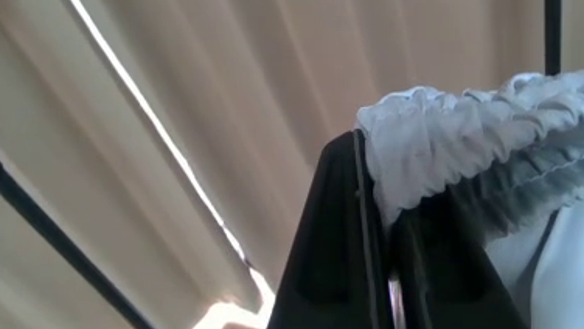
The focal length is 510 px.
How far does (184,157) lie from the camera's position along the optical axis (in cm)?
97.8

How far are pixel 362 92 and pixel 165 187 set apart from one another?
0.422m

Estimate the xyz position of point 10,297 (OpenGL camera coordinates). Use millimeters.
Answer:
(-580, -275, -1106)

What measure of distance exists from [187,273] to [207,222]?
18.9cm

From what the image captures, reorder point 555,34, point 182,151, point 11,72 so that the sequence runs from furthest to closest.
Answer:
point 182,151 → point 11,72 → point 555,34

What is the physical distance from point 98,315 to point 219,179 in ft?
1.560

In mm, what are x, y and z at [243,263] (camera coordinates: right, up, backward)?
(-110, -225, -1187)

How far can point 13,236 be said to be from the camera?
1.013 m

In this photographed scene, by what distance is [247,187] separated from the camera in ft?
3.517

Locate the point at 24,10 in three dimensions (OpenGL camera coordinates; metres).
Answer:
(-0.382, 0.222, -0.770)

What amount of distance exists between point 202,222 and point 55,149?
31.2cm

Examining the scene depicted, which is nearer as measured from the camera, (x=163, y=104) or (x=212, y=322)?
(x=163, y=104)

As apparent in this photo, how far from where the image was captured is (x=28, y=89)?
856 millimetres

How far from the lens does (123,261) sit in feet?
3.606

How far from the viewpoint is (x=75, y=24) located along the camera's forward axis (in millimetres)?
787

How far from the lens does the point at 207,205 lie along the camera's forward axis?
1061mm

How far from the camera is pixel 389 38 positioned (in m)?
0.924

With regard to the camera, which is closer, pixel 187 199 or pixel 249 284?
pixel 187 199

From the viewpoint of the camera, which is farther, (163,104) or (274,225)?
(274,225)

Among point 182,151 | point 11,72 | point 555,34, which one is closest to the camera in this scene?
point 555,34

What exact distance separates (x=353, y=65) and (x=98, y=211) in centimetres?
56.1

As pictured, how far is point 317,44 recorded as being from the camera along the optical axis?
0.903 metres

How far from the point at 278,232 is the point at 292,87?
1.221 feet
